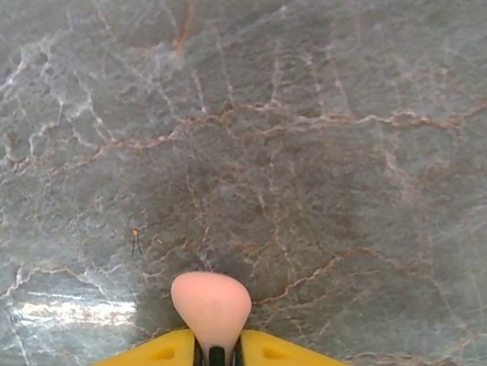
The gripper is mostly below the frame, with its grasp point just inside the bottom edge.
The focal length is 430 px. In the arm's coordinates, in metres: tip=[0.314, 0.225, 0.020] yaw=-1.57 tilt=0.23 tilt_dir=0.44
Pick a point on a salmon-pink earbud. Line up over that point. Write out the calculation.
Salmon-pink earbud: at (213, 305)
Where the gripper would land: (221, 350)
Offset right in the image: about -0.002 m
Offset up in the image: about 0.011 m
Image right, in the arm's axes = (cos(yaw), sin(yaw)) = (cos(-1.57), sin(-1.57)) = (0.001, -1.000)
Image up, in the arm's axes = (-sin(yaw), cos(yaw)) = (1.000, 0.001)
Move = offset right * image right + offset up * image up = -0.002 * (0.001, -1.000) + 0.011 * (1.000, 0.001) = (0.011, 0.002) m
New position = tip + move = (0.314, 0.225) + (0.011, 0.002) = (0.325, 0.227) m
Distance to move = sqrt(0.011^2 + 0.002^2) = 0.011 m
Lined up before the move (within 0.02 m)? 0.011 < 0.02, so yes
